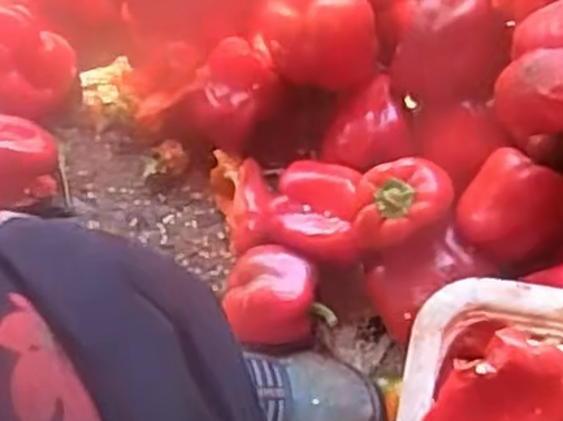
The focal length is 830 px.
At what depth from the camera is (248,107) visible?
74.8cm

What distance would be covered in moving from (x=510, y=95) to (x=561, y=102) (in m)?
0.035

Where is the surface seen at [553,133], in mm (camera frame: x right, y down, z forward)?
(184, -52, 555)

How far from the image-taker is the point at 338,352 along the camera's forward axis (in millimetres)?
686

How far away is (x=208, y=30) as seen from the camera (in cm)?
82.6

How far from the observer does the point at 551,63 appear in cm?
53.7

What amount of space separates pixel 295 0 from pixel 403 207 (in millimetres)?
197

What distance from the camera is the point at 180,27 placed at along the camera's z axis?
82.5 cm

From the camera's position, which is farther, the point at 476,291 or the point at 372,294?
the point at 372,294

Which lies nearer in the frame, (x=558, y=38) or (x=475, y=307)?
(x=475, y=307)

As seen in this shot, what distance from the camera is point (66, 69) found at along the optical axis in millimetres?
797

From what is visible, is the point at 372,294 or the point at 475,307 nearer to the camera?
the point at 475,307

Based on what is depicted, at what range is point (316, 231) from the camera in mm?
677

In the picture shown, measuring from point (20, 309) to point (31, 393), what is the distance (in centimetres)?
3.2

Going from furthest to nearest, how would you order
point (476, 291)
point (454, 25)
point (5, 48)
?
point (5, 48), point (454, 25), point (476, 291)

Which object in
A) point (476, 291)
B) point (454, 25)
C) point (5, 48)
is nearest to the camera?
point (476, 291)

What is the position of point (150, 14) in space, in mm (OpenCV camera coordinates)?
(-127, -189, 820)

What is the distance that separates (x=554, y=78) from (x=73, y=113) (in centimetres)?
46.4

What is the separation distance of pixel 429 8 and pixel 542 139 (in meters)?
0.173

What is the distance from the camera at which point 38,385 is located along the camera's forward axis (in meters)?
0.243

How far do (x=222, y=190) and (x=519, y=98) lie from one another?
1.043 feet

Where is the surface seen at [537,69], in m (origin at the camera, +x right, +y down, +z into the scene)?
(0.169, -0.093, 0.543)

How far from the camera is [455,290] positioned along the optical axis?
0.429 m
